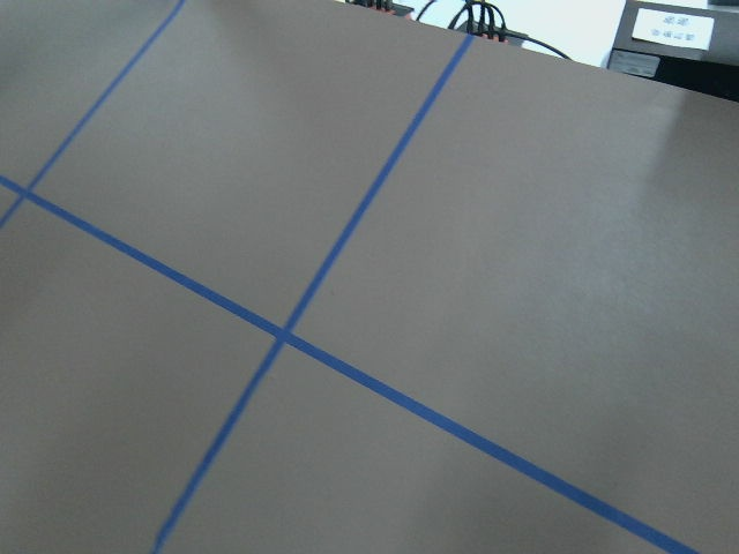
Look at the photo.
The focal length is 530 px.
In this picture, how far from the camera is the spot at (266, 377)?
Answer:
19.3 in
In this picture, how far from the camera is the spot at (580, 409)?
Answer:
16.8 in
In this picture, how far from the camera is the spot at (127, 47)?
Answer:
28.5 in
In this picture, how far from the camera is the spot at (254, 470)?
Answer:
18.0 in
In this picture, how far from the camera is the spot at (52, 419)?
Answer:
20.2 in
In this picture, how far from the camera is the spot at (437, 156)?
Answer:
21.9 in
